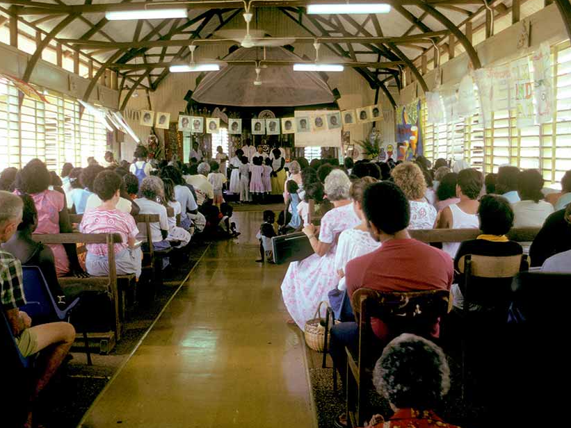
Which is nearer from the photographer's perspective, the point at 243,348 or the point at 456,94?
the point at 243,348

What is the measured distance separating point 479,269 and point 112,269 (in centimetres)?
237

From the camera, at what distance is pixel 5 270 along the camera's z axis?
2239 millimetres

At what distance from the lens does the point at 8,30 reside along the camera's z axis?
27.5 feet

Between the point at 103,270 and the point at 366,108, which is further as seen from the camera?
the point at 366,108

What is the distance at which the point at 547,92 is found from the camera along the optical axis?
5.89 m

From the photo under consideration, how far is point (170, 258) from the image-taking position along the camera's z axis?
641 centimetres

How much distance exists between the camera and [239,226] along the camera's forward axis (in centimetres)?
987

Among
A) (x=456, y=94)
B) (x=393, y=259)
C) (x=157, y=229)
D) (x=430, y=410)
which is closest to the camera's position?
(x=430, y=410)

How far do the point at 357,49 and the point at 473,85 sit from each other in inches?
298

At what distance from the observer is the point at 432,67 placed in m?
12.1

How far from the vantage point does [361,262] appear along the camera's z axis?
2.29 metres

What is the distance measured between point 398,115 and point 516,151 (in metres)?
8.00

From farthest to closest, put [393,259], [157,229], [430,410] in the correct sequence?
[157,229], [393,259], [430,410]

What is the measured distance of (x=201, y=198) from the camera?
8638mm

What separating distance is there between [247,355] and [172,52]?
1342 cm

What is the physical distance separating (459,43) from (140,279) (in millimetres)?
7978

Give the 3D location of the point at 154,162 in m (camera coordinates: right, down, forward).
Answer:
(-2.27, -0.89, 9.23)

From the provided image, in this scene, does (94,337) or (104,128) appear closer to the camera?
(94,337)

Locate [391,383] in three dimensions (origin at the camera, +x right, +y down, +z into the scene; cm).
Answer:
(30, 48, 156)

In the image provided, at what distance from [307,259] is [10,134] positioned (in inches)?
254

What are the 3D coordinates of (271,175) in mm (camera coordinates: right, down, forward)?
(-378, -1032, 14390)

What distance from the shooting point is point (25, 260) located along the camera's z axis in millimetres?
2990
